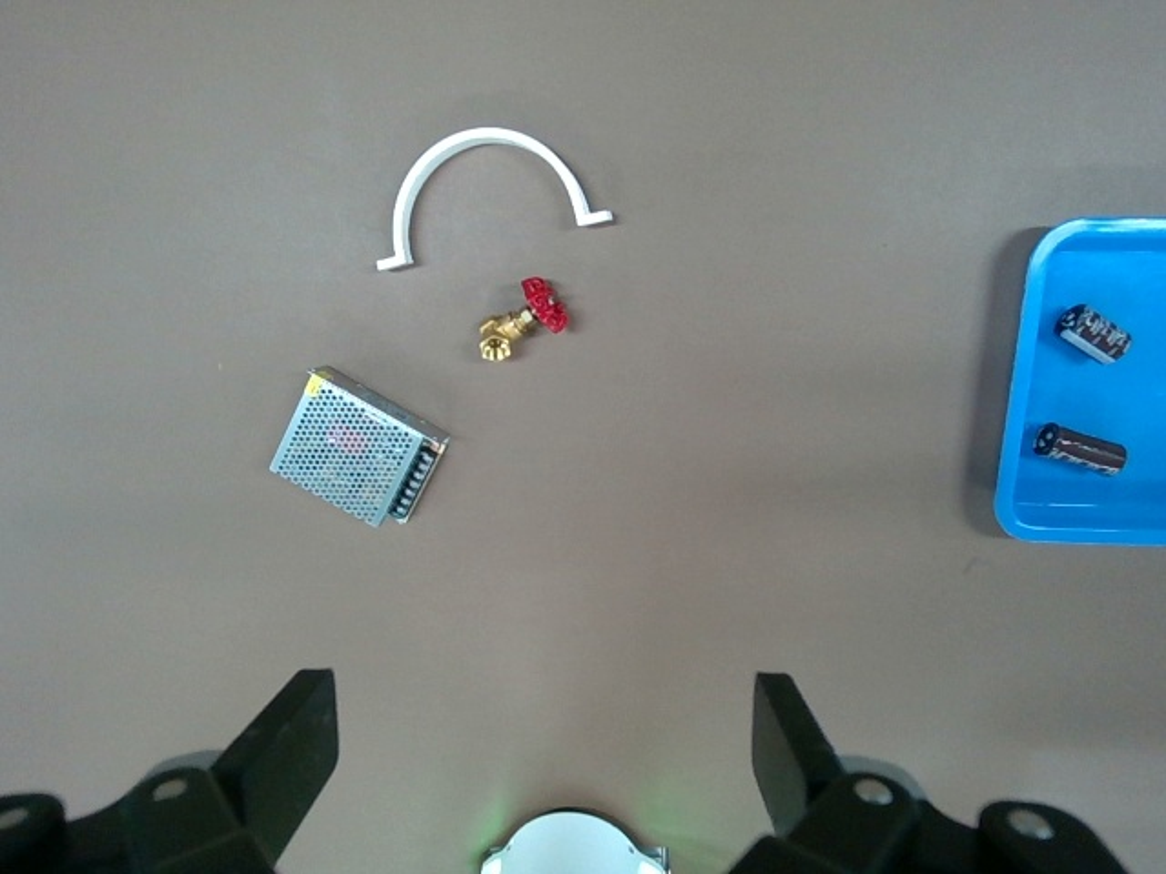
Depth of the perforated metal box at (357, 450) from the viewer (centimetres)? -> 61.7 centimetres
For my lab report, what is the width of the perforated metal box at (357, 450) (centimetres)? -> 12.6 centimetres
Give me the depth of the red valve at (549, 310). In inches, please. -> 22.4 inches
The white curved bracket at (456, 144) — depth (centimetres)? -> 56.9 centimetres
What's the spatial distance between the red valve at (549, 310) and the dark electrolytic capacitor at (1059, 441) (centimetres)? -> 43.4 centimetres
